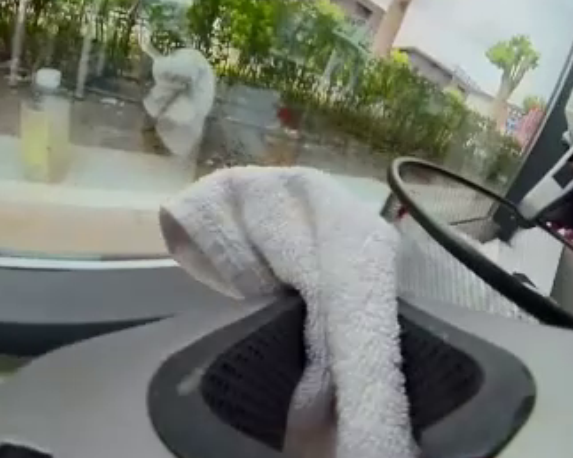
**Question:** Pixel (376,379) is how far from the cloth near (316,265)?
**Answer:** 0.04 metres

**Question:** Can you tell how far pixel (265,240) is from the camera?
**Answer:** 0.10 metres

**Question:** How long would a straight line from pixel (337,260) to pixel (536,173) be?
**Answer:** 1.11 metres

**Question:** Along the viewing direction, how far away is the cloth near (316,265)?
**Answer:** 0.10 metres

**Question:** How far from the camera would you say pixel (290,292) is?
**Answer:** 0.10 metres

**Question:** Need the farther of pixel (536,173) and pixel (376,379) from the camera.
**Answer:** pixel (536,173)

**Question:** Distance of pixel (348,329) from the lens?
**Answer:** 0.09 metres

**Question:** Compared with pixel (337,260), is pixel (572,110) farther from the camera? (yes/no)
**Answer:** yes

